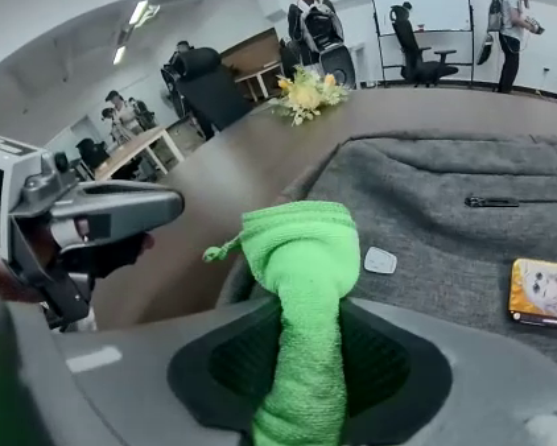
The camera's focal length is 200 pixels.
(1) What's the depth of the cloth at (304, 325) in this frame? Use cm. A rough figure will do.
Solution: approximately 8 centimetres
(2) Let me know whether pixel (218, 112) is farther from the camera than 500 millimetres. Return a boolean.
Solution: true
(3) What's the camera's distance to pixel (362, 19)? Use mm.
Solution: approximately 1769 millimetres
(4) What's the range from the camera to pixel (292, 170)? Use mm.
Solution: approximately 312 millimetres
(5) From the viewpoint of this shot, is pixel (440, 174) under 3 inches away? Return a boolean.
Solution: false
